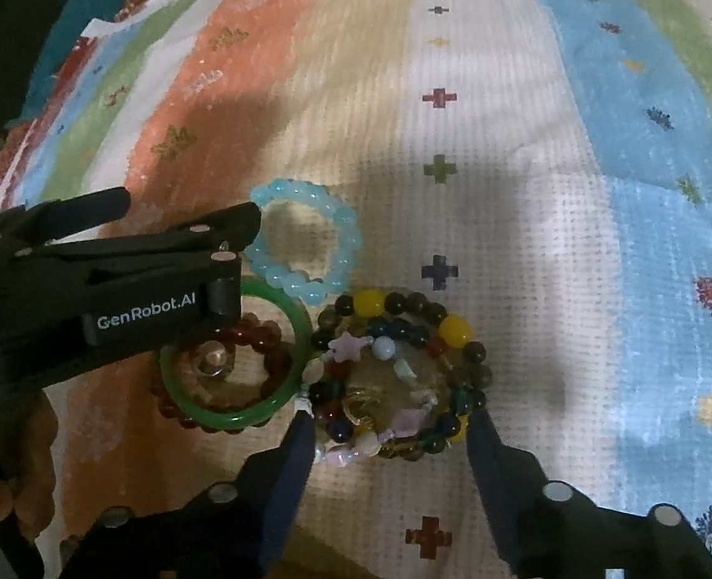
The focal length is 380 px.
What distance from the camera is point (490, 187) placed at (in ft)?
0.562

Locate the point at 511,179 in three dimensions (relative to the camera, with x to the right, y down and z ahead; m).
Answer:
(0.074, -0.055, 0.170)

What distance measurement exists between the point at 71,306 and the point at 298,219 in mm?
135

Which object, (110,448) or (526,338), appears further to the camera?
(110,448)

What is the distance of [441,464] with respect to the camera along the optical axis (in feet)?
0.453

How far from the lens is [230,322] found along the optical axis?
3.88 inches

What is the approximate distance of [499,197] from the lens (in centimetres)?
16.8

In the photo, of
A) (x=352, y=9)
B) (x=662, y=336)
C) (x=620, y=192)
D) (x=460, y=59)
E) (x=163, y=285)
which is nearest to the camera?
(x=163, y=285)

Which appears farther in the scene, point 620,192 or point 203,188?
point 203,188

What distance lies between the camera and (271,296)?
18.3 centimetres

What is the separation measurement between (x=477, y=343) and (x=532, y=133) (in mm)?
119

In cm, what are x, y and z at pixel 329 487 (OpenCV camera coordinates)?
(-1.3, 8.3, 14.6)

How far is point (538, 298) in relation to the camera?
0.488 ft

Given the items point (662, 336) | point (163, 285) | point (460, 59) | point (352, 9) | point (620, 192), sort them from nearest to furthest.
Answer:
point (163, 285) → point (662, 336) → point (620, 192) → point (460, 59) → point (352, 9)

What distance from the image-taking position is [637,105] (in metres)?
0.169

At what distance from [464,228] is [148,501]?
0.214 m

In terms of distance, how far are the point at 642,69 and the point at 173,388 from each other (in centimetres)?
34.9

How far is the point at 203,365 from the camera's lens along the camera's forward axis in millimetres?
179

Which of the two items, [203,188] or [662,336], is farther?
[203,188]

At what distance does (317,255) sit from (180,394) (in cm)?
9.2

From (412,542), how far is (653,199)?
201 millimetres

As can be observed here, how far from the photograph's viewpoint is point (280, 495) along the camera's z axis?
0.264ft

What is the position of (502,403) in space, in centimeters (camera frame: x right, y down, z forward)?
(5.8, 4.5, 13.9)
